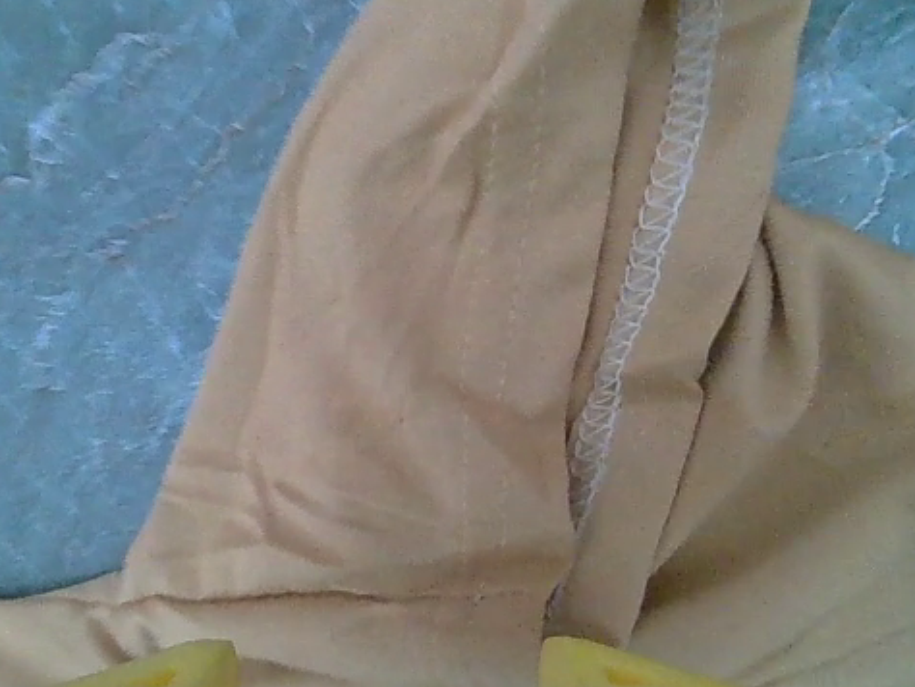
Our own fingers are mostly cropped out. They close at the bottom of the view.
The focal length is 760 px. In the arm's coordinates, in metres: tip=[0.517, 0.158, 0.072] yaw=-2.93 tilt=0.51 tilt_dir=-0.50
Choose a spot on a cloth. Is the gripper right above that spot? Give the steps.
Cloth: at (537, 357)
Where the gripper would land: (474, 568)
Offset right in the image ≈ 0.010 m
Offset up in the image ≈ 0.037 m
Image right, in the arm's axes = (cos(yaw), sin(yaw)) = (cos(-2.93), sin(-2.93)) = (-0.978, -0.210)
Image up, in the arm's axes = (-sin(yaw), cos(yaw)) = (0.210, -0.978)
Move = offset right * image right + offset up * image up = 0.010 * (-0.978, -0.210) + 0.037 * (0.210, -0.978) = (-0.002, -0.038) m
Target = tip + move = (0.517, 0.158) + (-0.002, -0.038) = (0.515, 0.120) m
Length of the move = sqrt((-0.002)^2 + (-0.038)^2) = 0.038 m
Lined up (within 0.02 m)? 0.038 >= 0.02, so no
